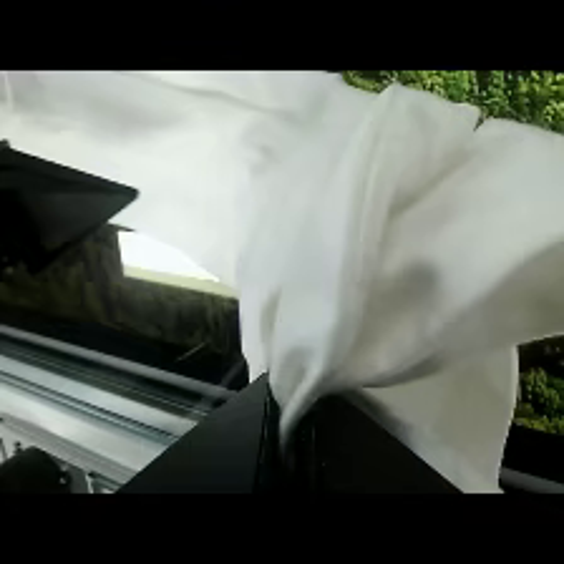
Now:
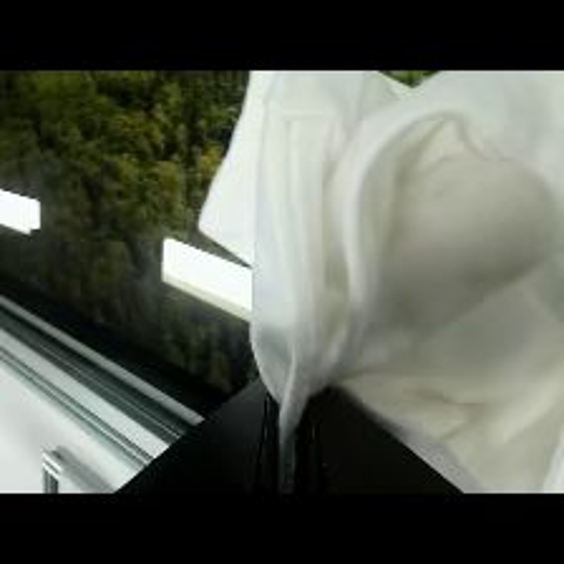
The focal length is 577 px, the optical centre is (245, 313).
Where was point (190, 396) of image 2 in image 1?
[83, 336]
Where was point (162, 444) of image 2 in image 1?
[78, 384]
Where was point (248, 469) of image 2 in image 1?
on the gripper
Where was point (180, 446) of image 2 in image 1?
on the gripper
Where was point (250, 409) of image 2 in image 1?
on the gripper
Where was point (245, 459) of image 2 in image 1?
on the gripper
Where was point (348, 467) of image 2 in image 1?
on the gripper
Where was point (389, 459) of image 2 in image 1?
on the gripper
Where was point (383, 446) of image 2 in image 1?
on the gripper
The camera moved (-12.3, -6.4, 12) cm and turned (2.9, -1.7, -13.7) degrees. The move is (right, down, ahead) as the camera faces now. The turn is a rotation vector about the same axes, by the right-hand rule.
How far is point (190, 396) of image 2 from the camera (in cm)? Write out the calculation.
Same point in image 1: (83, 336)
Lens distortion: small
With the camera's turn undone = (83, 336) rotated by (-2.9, 1.7, 13.7) degrees = (97, 328)
Shift in x = 97 − 190 = -93 px
Pixels from centre = 97 − 245 = -148 px
Depth = (focal length × move right − pixels from centre × move ahead) ÷ shift = (577 × (-12.3) − (-148) × 12) ÷ (-93) = (-7097.1 − (-1776)) ÷ (-93) = -5321.1 ÷ (-93) = 57.2 cm
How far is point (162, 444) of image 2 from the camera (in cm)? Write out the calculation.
Same point in image 1: (78, 384)
Lens distortion: small
With the camera's turn undone = (78, 384) rotated by (-2.9, 1.7, 13.7) degrees = (80, 373)
Shift in x = 80 − 162 = -82 px
Pixels from centre = 80 − 245 = -165 px
Depth = (focal length × move right − pixels from centre × move ahead) ÷ shift = (577 × (-12.3) − (-165) × 12) ÷ (-82) = (-7097.1 − (-1980)) ÷ (-82) = -5117.1 ÷ (-82) = 62.4 cm
